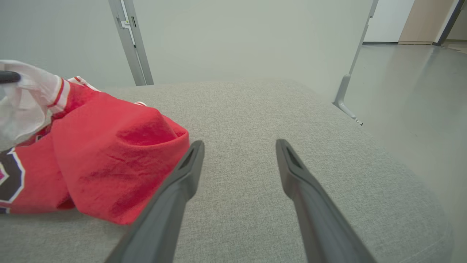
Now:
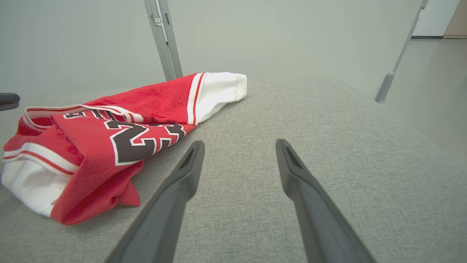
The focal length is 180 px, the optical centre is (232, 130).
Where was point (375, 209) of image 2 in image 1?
hidden
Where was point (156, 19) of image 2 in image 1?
[122, 22]
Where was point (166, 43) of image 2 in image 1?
[134, 46]
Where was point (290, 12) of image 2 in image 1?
[254, 18]
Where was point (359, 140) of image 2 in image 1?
[303, 130]
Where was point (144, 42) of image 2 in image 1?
[111, 45]
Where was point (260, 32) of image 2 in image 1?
[227, 37]
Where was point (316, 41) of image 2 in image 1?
[279, 46]
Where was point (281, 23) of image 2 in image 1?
[246, 28]
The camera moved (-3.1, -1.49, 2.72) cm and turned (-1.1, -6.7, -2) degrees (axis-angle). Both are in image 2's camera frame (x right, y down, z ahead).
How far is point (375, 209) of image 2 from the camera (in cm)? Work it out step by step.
In image 1: hidden, so can't triangulate
Estimated depth ≈ 18.1 cm
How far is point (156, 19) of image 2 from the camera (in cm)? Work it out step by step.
In image 1: (122, 22)
Lens distortion: small
Without the rotation = (122, 22) rotated by (1.1, 6.7, 2) degrees = (152, 21)
Shift in x = 152 − 156 = -4 px, too small to triangulate
Estimated depth ≈ 63.8 cm
